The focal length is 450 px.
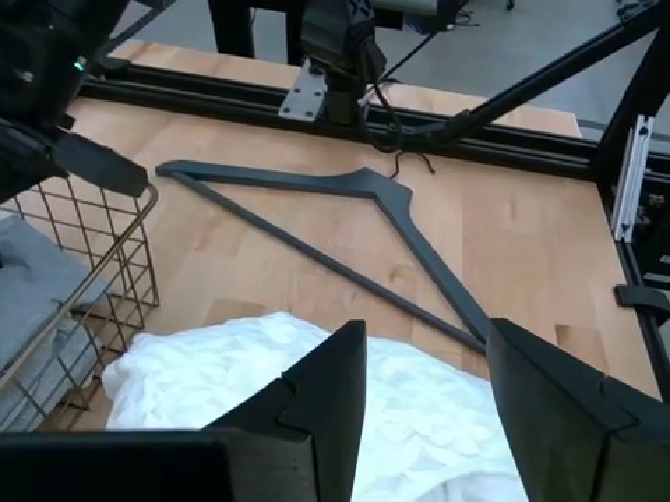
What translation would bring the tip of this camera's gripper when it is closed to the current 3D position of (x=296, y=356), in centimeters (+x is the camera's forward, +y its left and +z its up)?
(22.8, 4.9, -5.7)

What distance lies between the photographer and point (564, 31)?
3.338 meters

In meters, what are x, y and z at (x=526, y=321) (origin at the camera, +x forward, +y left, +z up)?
(0.433, -0.192, -0.071)

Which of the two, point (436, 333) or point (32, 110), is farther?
point (436, 333)

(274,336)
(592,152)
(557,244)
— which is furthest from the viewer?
(592,152)

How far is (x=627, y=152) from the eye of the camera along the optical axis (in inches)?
20.98

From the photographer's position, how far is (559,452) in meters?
0.068

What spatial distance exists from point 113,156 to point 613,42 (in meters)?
0.506

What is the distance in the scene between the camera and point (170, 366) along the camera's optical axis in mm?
308

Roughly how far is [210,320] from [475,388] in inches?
9.69

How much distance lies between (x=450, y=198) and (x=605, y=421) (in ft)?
1.695

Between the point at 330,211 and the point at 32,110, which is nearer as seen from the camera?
the point at 32,110

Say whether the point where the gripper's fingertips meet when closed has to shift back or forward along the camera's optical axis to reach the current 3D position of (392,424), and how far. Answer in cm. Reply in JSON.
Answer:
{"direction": "forward", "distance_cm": 17.1}

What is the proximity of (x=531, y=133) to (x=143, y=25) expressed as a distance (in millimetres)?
2891

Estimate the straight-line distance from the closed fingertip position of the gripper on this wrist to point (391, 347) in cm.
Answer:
24.0

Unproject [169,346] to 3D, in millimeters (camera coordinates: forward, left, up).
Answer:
(321, 112, -66)

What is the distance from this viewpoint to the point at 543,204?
55.5 cm

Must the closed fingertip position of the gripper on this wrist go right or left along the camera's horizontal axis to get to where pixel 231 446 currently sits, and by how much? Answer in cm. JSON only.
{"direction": "left", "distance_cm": 3.0}

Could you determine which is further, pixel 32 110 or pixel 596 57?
pixel 596 57

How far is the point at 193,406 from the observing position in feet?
0.949

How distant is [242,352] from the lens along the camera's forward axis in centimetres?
33.1

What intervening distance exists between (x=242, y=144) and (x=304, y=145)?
0.082 m

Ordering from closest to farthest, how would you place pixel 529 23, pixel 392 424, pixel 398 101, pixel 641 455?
pixel 641 455 → pixel 392 424 → pixel 398 101 → pixel 529 23

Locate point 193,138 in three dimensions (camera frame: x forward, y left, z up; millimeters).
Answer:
(616, 184, 147)

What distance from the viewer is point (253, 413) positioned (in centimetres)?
6.4

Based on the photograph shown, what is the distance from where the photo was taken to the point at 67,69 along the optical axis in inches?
11.49

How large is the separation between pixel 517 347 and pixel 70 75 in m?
0.314
